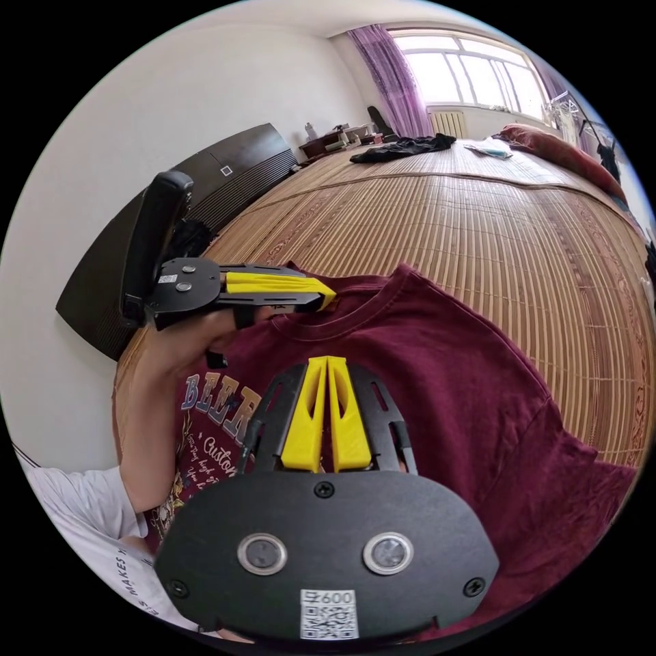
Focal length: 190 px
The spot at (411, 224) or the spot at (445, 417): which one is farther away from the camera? the spot at (411, 224)
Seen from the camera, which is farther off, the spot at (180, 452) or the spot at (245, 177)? the spot at (245, 177)
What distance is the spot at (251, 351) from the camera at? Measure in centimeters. 29.5 centimeters
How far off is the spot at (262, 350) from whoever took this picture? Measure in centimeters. 28.7 centimeters
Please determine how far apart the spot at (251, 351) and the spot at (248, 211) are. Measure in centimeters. 113.1 centimeters
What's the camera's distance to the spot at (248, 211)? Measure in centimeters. 100.0 centimeters
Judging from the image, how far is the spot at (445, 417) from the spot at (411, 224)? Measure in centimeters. 33.9 centimeters
